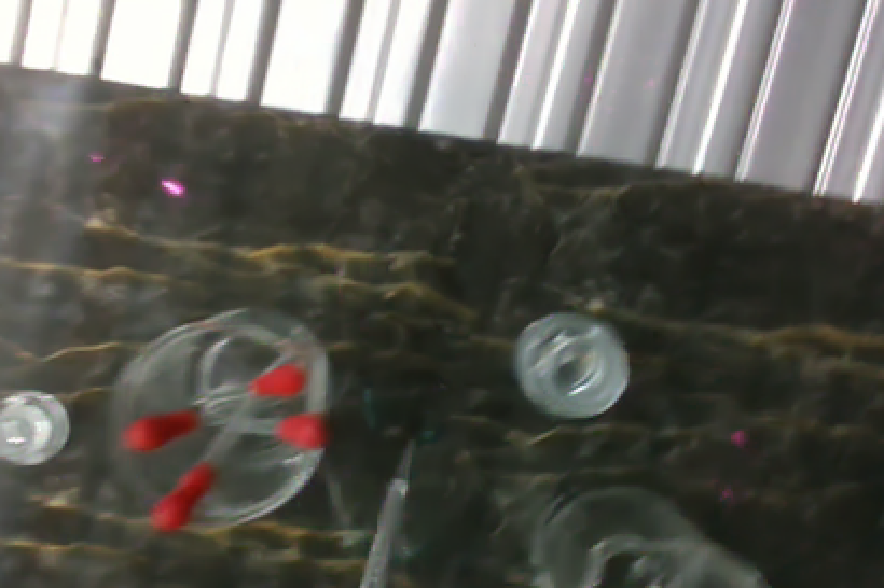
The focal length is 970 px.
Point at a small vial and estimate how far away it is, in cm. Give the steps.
Location: (26, 429)
Edge pixels: (25, 393), (25, 464)
Apparent size = 464 - 393 = 71 px
Real size ≈ 3.7 cm
Distance = focal length × real size / apparent size = 970 × 3.7 / 71 = 50.5 cm
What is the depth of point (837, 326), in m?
0.487
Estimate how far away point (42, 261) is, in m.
0.494
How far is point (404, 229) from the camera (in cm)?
48.7
